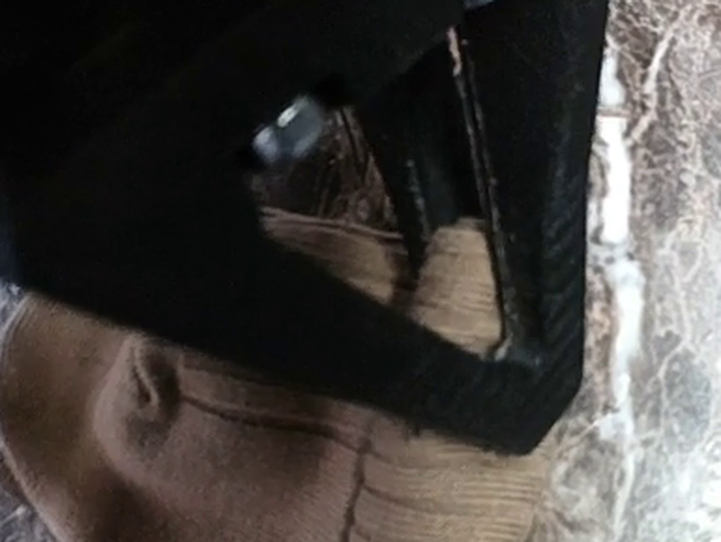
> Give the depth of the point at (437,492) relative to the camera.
Approximately 8.3 cm.
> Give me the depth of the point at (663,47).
Approximately 10.9 cm.
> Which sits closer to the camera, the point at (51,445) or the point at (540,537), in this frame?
The point at (540,537).
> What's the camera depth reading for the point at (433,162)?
Approximately 7.9 cm.
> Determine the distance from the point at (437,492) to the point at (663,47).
Approximately 9.1 cm.
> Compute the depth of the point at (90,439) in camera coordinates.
Approximately 11.8 cm.
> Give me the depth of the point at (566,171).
Approximately 6.6 cm.
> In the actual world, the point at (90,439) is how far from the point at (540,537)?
Approximately 8.7 cm.
